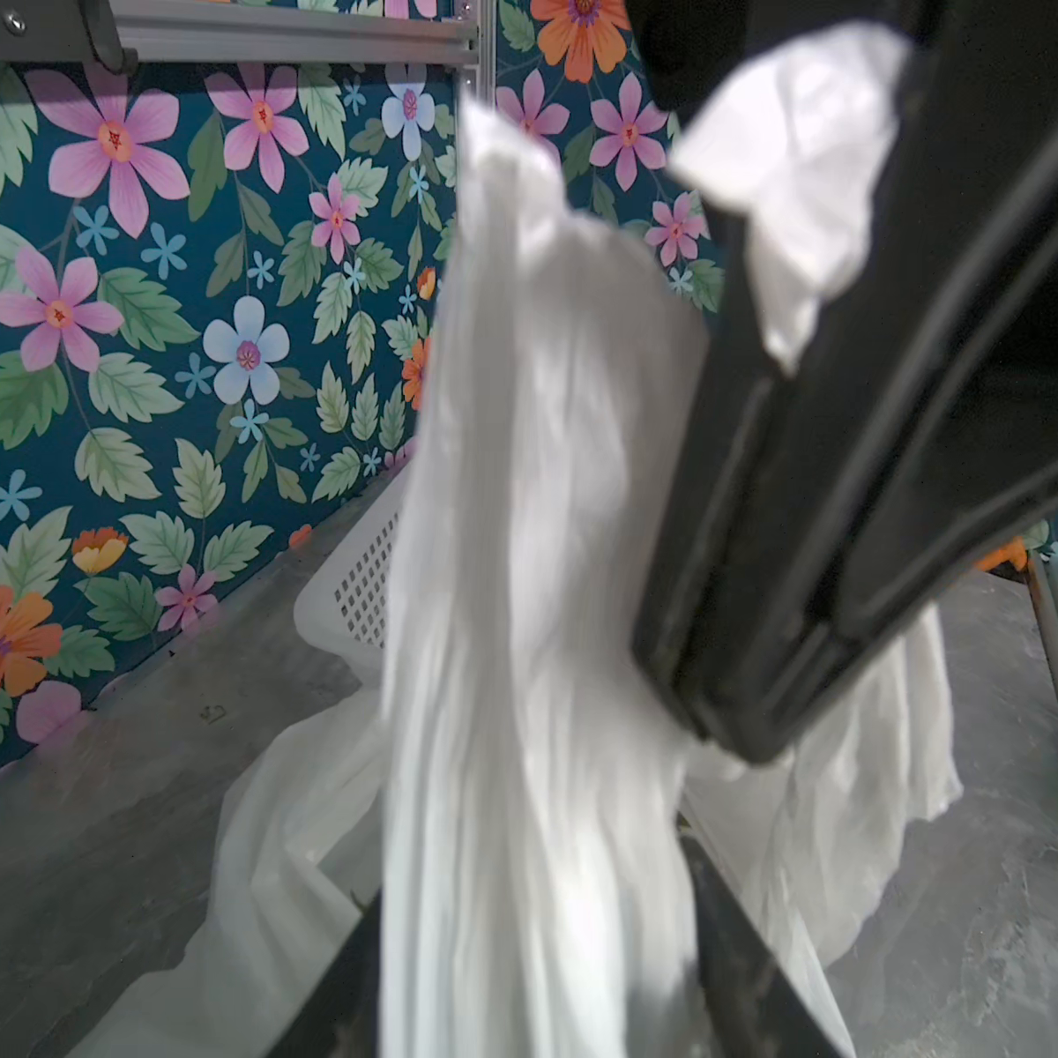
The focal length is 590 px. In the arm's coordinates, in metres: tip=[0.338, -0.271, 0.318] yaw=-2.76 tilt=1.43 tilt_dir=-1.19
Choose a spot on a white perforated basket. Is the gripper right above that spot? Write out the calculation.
White perforated basket: pixel (339, 604)
Going straight down, the gripper lands: below the picture
Offset right in the picture ~ -0.161 m
Offset up in the picture ~ 0.289 m
Picture right, in the arm's axes = (cos(yaw), sin(yaw)) = (cos(-2.76), sin(-2.76)) = (-0.928, -0.372)
Picture up, in the arm's axes = (-sin(yaw), cos(yaw)) = (0.372, -0.928)
Move = offset right * picture right + offset up * picture up = -0.161 * (-0.928, -0.372) + 0.289 * (0.372, -0.928) = (0.257, -0.208) m
Target = tip + move = (0.338, -0.271) + (0.257, -0.208) = (0.595, -0.479) m
Distance to move = sqrt(0.257**2 + (-0.208)**2) = 0.331 m
Lined up (within 0.02 m)? 0.331 >= 0.02, so no
